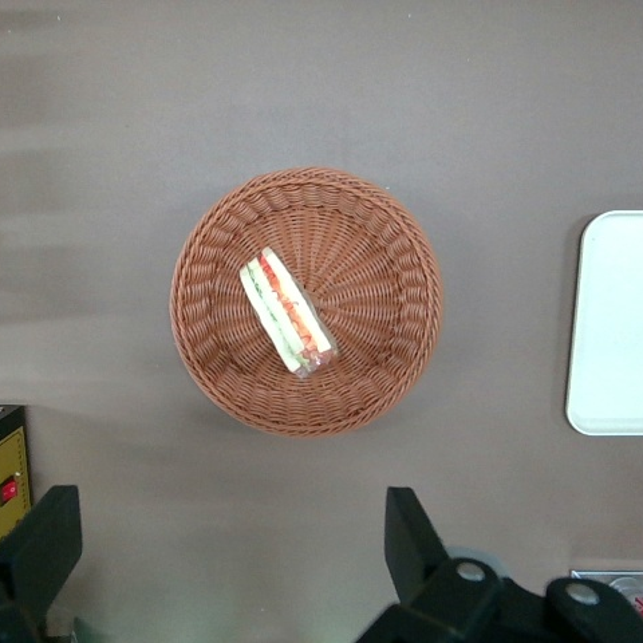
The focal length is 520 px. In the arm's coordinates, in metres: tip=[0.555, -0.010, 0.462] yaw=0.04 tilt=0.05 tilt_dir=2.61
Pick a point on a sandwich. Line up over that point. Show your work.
Sandwich: pixel (287, 315)
Where the gripper would land: (276, 331)
Gap right in the picture ~ 0.011 m
Gap up in the picture ~ 0.016 m
Picture right, in the arm's axes = (cos(yaw), sin(yaw)) = (cos(0.04), sin(0.04)) = (0.999, 0.040)
Picture up, in the arm's axes = (-sin(yaw), cos(yaw)) = (-0.040, 0.999)
Move = gap right * picture right + gap up * picture up = 0.011 * (0.999, 0.040) + 0.016 * (-0.040, 0.999) = (0.010, 0.016) m
Target = tip + move = (0.555, -0.010) + (0.010, 0.016) = (0.565, 0.006) m
Length of the move = sqrt(0.010**2 + 0.016**2) = 0.019 m
Lined up before the move (within 0.02 m)? 0.019 < 0.02, so yes
